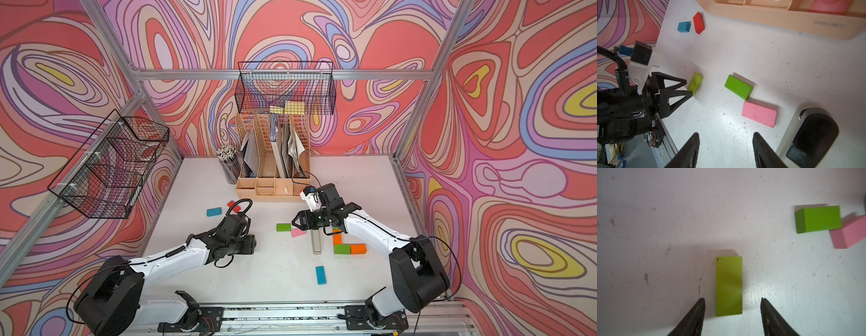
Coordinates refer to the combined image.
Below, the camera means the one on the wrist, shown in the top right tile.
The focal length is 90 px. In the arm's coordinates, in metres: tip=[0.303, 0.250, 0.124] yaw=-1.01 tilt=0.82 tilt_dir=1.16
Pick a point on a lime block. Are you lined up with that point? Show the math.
Lime block: at (696, 82)
Spot straight below the gripper: (754, 121)
Gap right in the image ~ -0.167 m
Gap up in the image ~ 0.085 m
Image right, in the arm's axes = (cos(yaw), sin(yaw)) = (cos(-1.01), sin(-1.01)) = (0.532, -0.847)
Image up, in the arm's axes = (-sin(yaw), cos(yaw)) = (0.847, 0.532)
Move = gap right * image right + gap up * image up = -0.167 * (0.532, -0.847) + 0.085 * (0.847, 0.532) = (-0.017, 0.187) m
Target = tip + move = (0.303, 0.250) + (-0.017, 0.187) = (0.286, 0.437) m
Length of the move = sqrt((-0.017)**2 + 0.187**2) = 0.188 m
Lined up (within 0.02 m)? 0.188 >= 0.02, so no
